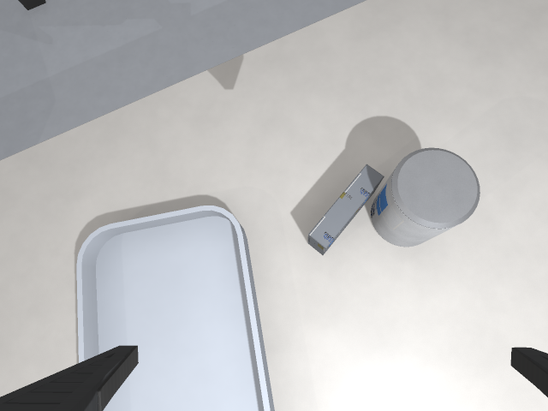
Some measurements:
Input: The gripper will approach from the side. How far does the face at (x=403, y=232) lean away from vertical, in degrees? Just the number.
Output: 0
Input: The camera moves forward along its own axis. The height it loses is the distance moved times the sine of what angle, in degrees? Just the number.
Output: 74
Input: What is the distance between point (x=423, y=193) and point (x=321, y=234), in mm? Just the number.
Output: 103
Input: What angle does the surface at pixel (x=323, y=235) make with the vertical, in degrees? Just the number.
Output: 90
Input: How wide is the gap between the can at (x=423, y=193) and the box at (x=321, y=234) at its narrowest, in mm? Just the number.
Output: 5
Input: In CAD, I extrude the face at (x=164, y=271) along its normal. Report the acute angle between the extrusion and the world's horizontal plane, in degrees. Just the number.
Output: 90
